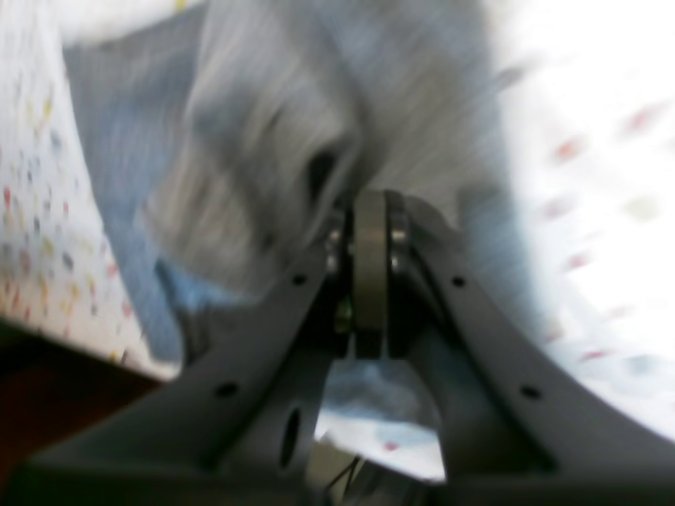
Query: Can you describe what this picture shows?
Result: A dark gripper reaches over crumpled grey-blue cloth lying on a white surface with small colourful marks.
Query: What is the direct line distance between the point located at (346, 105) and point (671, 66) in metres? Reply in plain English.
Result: The distance from the point located at (346, 105) to point (671, 66) is 0.114 metres.
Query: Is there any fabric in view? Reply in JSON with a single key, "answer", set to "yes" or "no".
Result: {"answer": "yes"}
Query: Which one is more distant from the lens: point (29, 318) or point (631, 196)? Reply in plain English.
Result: When point (29, 318) and point (631, 196) are compared by camera distance, the farther is point (29, 318).
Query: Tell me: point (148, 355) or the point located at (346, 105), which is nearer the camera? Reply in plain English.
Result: Point (148, 355) and the point located at (346, 105) differ in depth, and the closer of them is the point located at (346, 105).
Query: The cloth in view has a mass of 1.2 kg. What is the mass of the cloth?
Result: The cloth's mass is 1.2 kg.
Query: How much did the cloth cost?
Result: I can't tell the cloth's price from a photo.
